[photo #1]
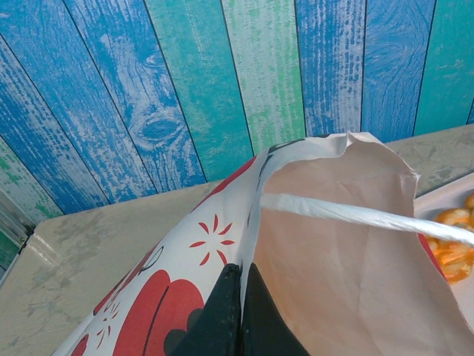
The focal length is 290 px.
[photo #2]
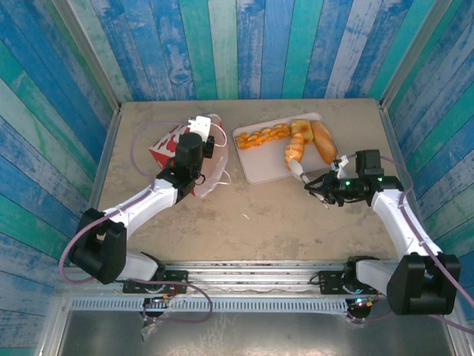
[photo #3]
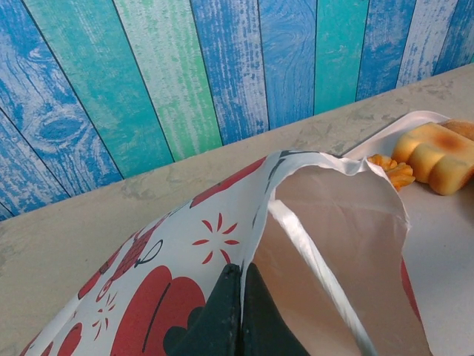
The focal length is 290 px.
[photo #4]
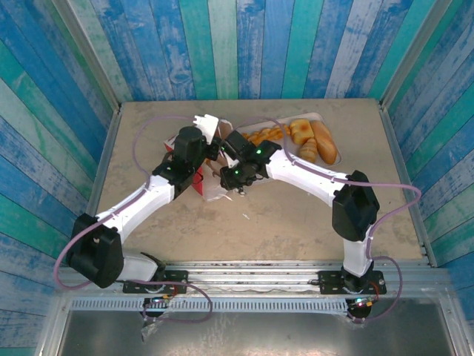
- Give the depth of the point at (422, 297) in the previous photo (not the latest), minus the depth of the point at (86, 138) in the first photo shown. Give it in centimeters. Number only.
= -16.6
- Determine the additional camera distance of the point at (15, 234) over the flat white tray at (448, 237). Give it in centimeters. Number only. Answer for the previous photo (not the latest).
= 10.3
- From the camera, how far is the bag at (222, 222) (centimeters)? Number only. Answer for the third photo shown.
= 11.5
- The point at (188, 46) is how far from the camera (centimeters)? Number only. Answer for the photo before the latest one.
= 41.7
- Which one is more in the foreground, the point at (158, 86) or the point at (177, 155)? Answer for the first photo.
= point at (158, 86)
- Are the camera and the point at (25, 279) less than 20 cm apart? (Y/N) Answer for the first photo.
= N.
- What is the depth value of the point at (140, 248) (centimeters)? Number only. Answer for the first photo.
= 43.0
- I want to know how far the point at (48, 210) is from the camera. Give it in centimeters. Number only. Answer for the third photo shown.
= 46.9
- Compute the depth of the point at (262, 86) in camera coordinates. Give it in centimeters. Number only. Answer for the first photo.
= 44.1
